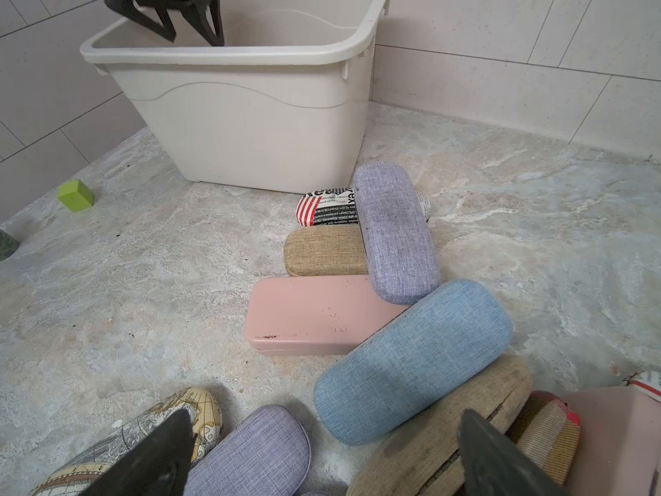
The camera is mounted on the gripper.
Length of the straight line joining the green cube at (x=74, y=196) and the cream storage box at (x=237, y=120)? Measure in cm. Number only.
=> 31.5
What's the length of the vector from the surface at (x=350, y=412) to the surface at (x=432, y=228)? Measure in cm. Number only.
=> 22.5
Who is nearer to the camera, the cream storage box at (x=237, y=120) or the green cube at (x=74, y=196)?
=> cream storage box
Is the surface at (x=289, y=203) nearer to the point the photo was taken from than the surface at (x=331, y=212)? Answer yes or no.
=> No
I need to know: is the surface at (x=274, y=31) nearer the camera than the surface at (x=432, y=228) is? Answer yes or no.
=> No
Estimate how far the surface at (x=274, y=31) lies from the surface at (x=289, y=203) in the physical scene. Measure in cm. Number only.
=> 29.3
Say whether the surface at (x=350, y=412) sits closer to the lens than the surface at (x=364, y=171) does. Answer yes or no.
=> Yes
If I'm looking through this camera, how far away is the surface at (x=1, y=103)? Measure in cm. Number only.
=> 45.2
